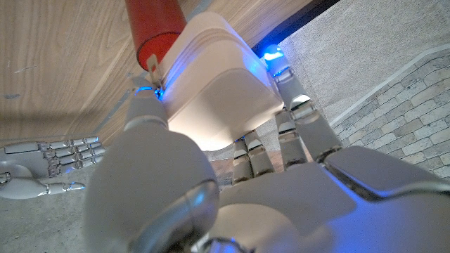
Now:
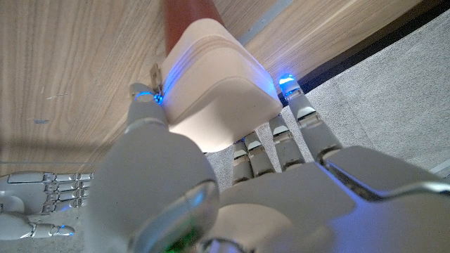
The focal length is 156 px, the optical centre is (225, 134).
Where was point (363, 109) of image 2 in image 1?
[311, 64]
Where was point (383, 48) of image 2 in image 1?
[328, 7]
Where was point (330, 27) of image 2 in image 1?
out of view
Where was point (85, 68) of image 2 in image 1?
[51, 38]
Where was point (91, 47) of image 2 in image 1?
[55, 17]
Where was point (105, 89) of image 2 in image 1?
[75, 59]
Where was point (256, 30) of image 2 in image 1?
out of view
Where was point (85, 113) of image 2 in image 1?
[58, 84]
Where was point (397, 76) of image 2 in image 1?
[336, 34]
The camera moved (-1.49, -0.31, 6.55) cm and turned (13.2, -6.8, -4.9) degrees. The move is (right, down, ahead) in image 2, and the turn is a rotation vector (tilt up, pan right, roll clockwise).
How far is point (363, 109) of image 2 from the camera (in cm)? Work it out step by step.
Match in image 1: (311, 64)
Lens distortion: small, but non-square pixels can throw off triangulation
Depth ≈ 32.1 cm
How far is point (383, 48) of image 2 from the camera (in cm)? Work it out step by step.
Match in image 1: (328, 7)
Lens distortion: small, but non-square pixels can throw off triangulation
Depth ≈ 32.1 cm
